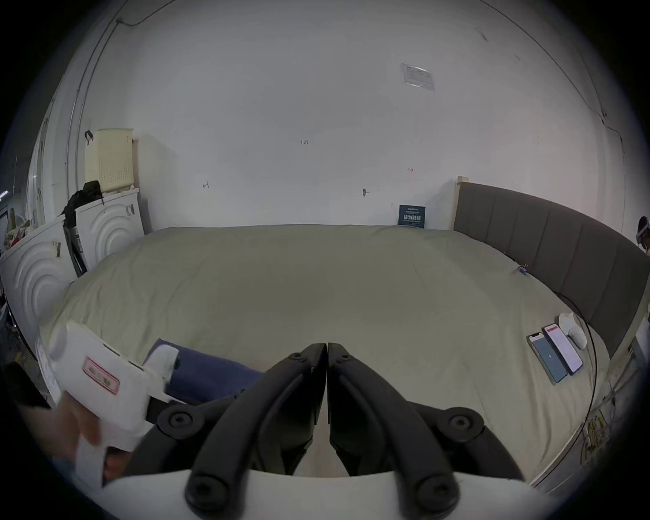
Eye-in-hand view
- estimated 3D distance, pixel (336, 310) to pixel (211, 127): 1245 mm
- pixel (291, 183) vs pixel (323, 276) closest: pixel (323, 276)
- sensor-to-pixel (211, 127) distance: 846 mm
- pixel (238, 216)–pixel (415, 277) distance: 1033 mm
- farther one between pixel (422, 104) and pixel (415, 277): pixel (422, 104)
